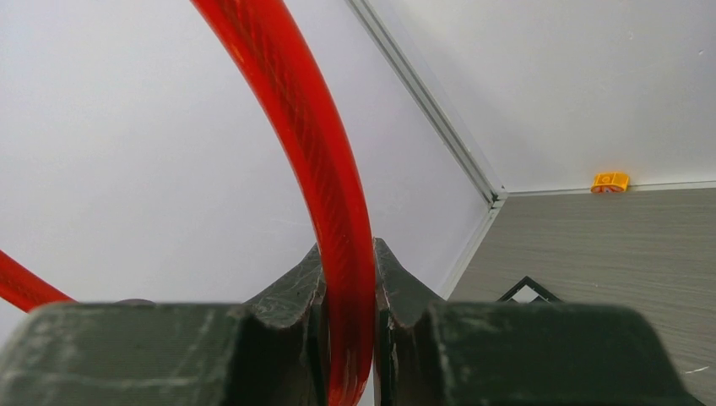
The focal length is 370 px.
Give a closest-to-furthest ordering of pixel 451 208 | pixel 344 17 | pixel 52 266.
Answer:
pixel 52 266, pixel 344 17, pixel 451 208

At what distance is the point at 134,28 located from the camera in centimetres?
56.4

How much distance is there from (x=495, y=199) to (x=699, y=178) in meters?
0.418

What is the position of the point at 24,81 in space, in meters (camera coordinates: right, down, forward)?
(-0.458, -0.167, 0.494)

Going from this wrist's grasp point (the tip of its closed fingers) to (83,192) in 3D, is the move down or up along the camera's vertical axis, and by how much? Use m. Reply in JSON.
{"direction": "up", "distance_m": 0.034}

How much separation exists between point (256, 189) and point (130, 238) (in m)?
0.208

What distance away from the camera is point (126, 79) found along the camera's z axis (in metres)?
0.555

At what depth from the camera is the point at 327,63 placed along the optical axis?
0.746 metres

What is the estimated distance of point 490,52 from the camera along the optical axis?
27.63 inches

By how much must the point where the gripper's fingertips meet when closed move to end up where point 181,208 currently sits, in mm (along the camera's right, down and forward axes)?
(-286, -10, 438)

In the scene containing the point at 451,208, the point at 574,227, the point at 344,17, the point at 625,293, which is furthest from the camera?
the point at 451,208

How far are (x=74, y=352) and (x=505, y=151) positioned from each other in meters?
0.921

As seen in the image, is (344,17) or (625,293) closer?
(625,293)

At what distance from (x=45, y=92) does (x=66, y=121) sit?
0.044 meters

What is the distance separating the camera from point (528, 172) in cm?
86.7

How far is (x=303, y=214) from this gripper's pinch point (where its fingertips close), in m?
0.567

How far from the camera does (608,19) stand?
0.546 meters

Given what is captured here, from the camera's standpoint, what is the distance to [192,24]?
609mm

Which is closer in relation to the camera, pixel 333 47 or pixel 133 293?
pixel 133 293

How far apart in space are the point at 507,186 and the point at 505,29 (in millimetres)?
417

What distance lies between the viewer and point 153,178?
56.8 cm

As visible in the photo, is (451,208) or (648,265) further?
(451,208)

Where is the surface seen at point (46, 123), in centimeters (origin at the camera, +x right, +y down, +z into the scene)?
(-43.7, -11.3, 50.4)

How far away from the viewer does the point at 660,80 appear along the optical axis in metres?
0.564

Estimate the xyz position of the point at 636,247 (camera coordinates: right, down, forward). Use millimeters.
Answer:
(465, 72, 609)

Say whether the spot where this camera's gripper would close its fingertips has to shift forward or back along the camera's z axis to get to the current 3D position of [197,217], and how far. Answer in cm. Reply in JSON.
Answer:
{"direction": "forward", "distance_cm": 45.1}

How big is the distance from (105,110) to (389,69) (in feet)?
1.841
